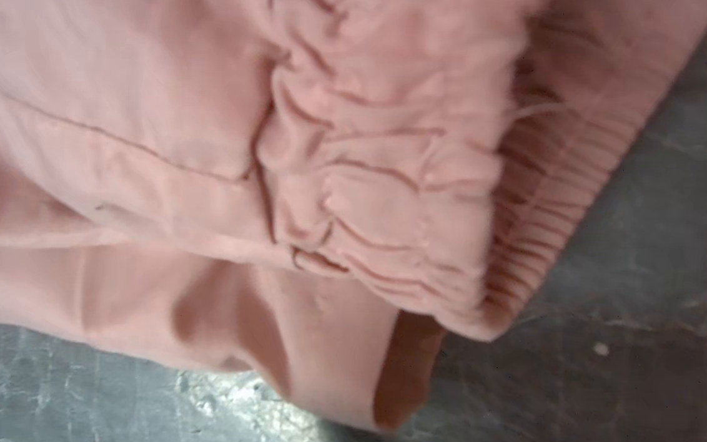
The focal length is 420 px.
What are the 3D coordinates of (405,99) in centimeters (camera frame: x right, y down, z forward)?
(0.8, -1.7, 6.6)

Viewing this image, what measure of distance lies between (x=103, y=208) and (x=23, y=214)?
0.028 m

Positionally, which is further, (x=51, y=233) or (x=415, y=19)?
(x=51, y=233)

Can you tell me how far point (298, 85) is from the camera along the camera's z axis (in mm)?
71

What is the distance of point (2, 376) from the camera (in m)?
0.148

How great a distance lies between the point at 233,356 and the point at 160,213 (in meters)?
0.034

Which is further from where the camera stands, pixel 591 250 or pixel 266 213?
pixel 591 250

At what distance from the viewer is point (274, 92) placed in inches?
2.87

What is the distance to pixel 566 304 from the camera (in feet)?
0.347

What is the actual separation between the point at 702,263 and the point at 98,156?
0.449 feet

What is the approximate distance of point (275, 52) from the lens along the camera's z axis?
2.90 inches

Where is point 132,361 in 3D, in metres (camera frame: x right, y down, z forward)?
(-0.072, 0.043, 0.136)

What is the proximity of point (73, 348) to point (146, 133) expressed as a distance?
101mm

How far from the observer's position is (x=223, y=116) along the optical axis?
0.073 metres

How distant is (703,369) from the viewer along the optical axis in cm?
9.7

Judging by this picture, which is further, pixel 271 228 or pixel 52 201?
pixel 52 201

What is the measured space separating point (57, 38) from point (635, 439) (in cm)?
15.0

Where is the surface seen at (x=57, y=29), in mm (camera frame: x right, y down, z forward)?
(-54, -33, 81)

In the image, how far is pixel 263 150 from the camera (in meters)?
0.074

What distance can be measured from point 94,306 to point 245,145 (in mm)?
63

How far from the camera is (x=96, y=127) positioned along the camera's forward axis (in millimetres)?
84
